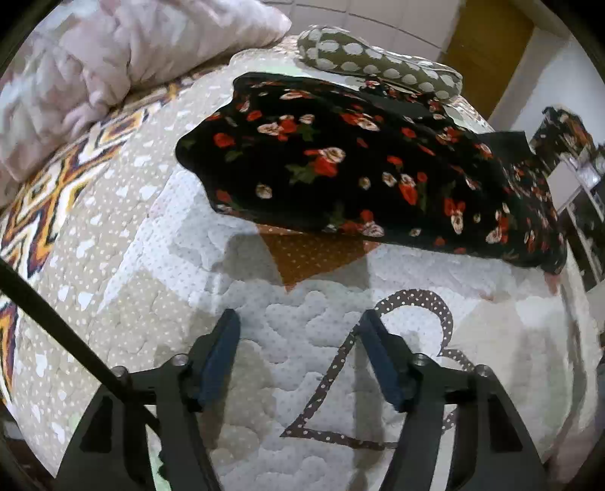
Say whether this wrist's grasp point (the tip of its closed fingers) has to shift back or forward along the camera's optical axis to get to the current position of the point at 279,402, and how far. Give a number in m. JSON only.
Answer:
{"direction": "back", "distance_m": 0.033}

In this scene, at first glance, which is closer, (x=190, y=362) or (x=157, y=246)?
(x=190, y=362)

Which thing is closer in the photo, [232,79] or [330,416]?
[330,416]

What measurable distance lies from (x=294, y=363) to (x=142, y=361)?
83mm

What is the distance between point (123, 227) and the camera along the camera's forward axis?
133 mm

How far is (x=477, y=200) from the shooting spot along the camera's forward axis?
129 mm

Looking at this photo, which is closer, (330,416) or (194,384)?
(194,384)

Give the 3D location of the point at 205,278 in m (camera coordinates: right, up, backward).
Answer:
(-0.055, -0.015, -0.127)

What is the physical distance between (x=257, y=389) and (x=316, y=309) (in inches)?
2.19

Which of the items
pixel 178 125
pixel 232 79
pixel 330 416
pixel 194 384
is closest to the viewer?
pixel 194 384

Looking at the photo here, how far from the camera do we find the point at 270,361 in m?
0.110

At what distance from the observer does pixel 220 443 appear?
0.079 meters

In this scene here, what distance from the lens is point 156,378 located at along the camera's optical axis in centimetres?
6.4

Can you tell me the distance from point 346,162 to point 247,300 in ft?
0.316

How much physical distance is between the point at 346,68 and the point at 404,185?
0.423 m

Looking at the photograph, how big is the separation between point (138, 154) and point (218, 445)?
0.242 m

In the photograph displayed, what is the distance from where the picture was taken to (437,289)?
0.149 meters

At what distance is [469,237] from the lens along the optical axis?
5.48 inches

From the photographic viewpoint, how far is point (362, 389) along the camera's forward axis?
10.8cm

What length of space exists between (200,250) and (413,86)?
0.580 m

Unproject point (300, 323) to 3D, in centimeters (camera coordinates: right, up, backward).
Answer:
(0.0, -3.9, -12.4)

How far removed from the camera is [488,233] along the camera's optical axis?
0.135 metres

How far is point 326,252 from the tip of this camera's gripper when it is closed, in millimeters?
44

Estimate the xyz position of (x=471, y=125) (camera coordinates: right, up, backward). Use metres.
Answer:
(0.461, 0.346, -0.428)

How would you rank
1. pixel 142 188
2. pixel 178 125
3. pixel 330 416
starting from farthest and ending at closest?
1. pixel 178 125
2. pixel 142 188
3. pixel 330 416

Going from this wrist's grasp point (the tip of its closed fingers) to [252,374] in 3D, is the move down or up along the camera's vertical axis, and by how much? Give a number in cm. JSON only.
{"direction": "down", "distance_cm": 2.6}

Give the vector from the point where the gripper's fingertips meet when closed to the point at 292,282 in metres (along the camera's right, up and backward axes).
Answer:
(-0.005, 0.018, -0.006)
